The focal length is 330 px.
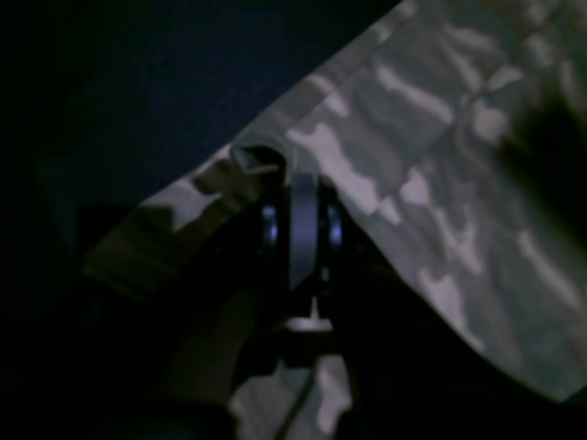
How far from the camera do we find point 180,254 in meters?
0.16

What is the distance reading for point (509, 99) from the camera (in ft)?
0.63

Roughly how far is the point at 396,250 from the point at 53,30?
0.22 m

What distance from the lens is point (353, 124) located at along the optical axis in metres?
0.17

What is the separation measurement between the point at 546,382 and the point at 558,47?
205mm

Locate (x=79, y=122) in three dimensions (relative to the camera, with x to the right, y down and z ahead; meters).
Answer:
(-0.111, -0.051, 0.174)

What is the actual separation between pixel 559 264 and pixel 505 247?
0.03 meters

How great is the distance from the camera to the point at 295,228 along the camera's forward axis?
0.09 meters

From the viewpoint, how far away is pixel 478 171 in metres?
0.19

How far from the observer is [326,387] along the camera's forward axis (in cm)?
16.8

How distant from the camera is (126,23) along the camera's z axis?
18.2 centimetres

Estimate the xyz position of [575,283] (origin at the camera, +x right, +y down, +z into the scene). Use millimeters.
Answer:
(158, 36, 182)

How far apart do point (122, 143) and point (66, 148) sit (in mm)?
28

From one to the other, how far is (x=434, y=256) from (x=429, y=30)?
12.7 centimetres

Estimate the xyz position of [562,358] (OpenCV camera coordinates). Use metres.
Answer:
(0.145, 0.075, 0.174)

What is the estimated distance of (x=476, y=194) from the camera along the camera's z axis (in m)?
0.18

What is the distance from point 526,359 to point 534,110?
0.14m

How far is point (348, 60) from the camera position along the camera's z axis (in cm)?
17.7
